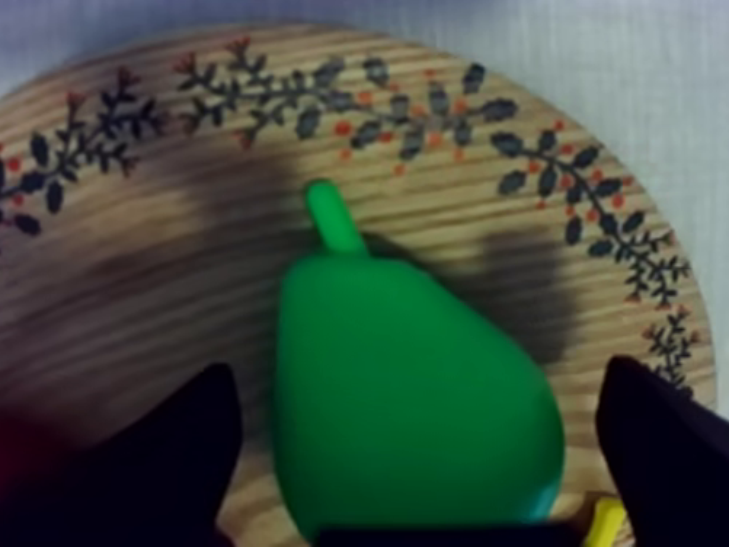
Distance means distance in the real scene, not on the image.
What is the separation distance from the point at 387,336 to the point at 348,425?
0.75 inches

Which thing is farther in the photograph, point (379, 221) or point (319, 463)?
point (379, 221)

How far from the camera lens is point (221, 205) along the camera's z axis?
5.42 inches

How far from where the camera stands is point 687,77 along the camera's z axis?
15.8cm

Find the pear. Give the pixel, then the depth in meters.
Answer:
(405, 399), 0.103 meters

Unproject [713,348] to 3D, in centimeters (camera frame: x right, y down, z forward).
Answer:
(12.7, 2.8, 17.6)

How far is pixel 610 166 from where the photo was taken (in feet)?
0.49

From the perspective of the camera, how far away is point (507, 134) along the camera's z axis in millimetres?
142

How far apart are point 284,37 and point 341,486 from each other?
10.1cm

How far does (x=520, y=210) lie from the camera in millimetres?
150

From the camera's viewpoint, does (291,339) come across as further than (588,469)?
No

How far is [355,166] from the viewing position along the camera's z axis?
5.51 inches

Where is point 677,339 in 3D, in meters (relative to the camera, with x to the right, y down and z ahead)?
(0.108, 0.023, 0.172)

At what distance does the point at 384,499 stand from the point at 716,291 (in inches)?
6.24

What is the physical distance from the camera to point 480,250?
15.2 cm

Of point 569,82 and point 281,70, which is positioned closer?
point 281,70

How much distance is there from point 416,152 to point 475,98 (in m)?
0.02

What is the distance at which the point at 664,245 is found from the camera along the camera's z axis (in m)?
0.16
